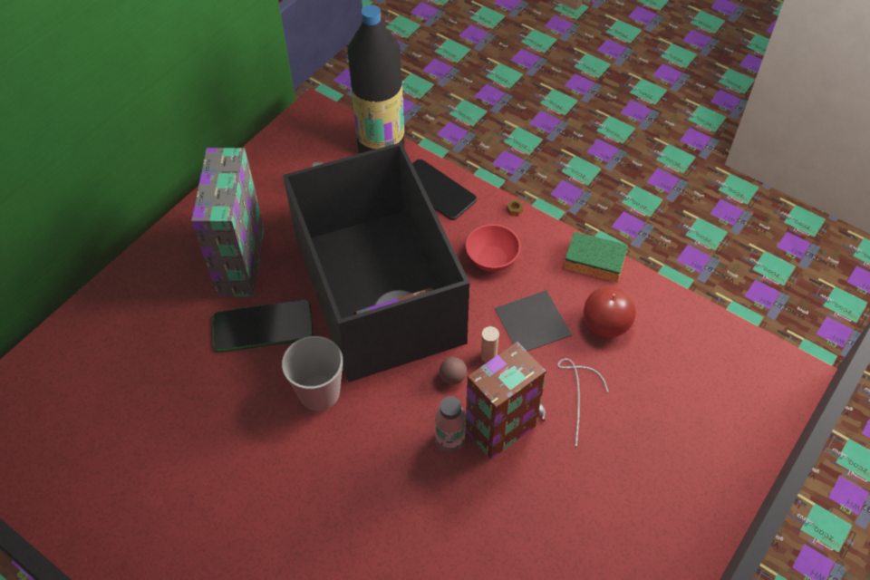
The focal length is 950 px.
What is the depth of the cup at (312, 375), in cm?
142.5
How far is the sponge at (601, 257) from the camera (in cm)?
157.8
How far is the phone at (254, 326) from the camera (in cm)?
151.6
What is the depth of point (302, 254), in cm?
160.2
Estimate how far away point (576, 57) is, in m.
2.982
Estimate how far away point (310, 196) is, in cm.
155.1
